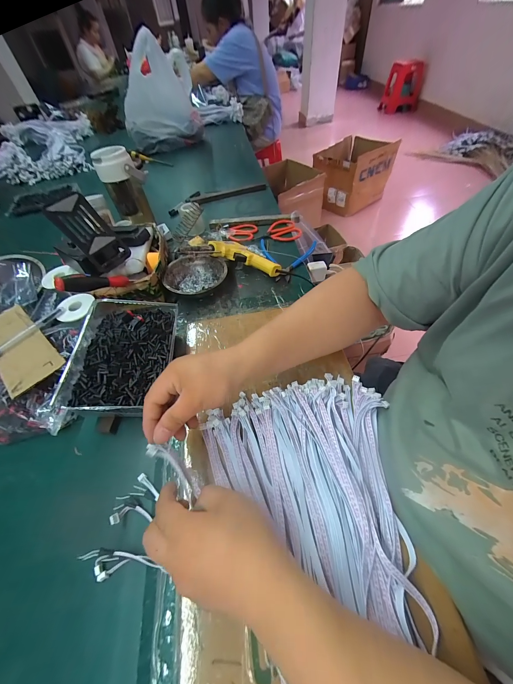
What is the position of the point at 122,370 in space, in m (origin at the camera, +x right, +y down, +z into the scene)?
(-0.197, 0.042, 0.369)

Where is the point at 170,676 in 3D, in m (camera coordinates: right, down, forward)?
(-0.078, 0.301, 0.226)

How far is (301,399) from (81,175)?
1.174m

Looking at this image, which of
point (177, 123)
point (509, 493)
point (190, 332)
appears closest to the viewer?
point (509, 493)

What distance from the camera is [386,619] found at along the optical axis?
223mm

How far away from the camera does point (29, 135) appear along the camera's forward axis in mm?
1197

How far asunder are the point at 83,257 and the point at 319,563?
52.2cm

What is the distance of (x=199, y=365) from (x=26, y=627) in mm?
310

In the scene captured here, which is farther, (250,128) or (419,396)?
(250,128)

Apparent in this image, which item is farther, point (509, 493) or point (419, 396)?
point (419, 396)

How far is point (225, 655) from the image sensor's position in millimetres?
229

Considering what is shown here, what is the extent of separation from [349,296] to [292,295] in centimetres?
17.6

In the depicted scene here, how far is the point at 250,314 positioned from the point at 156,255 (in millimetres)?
228

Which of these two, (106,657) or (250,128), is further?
(250,128)

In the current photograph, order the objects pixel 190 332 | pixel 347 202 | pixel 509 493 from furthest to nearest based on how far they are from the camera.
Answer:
1. pixel 347 202
2. pixel 190 332
3. pixel 509 493

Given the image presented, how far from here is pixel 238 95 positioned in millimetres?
1528

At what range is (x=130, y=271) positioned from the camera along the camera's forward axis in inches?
18.15

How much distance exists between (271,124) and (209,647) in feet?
7.233

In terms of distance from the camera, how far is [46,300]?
1.645 ft

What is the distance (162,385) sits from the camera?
273mm

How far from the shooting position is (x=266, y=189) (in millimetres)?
772

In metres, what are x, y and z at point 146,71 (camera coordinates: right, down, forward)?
(-0.383, -0.939, 0.870)

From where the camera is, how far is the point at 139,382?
36.1cm
